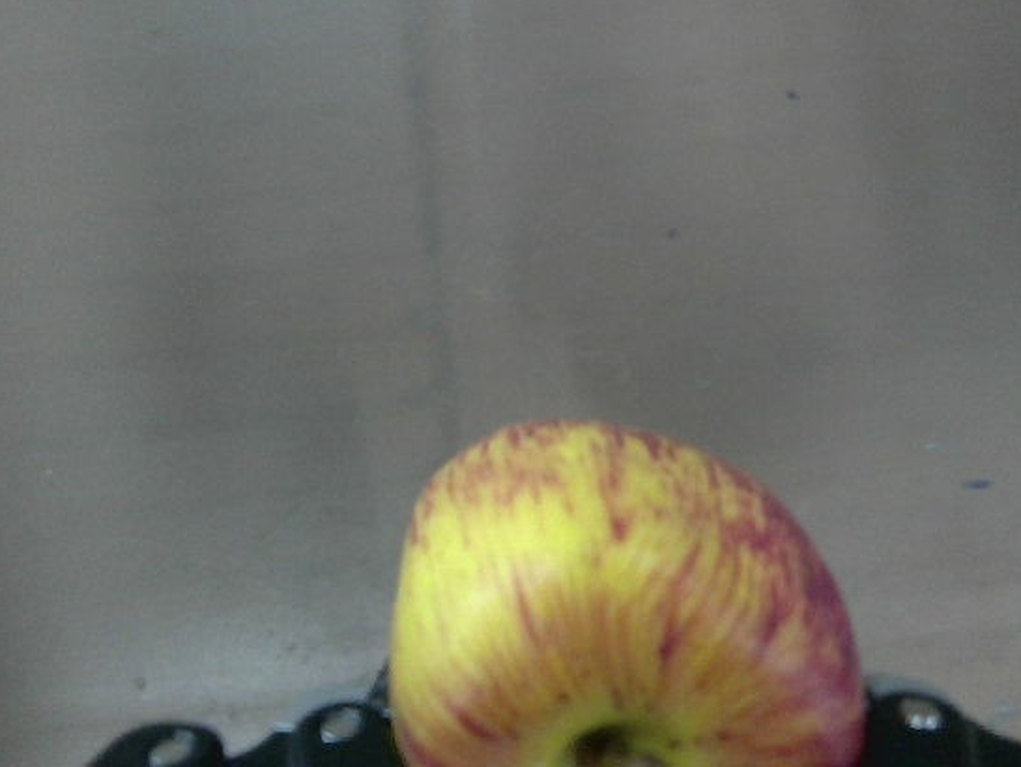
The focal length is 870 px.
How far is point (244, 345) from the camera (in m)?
0.242
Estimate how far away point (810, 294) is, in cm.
24.3
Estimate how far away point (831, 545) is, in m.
0.243
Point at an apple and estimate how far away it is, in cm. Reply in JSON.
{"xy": [616, 603], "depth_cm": 10.1}
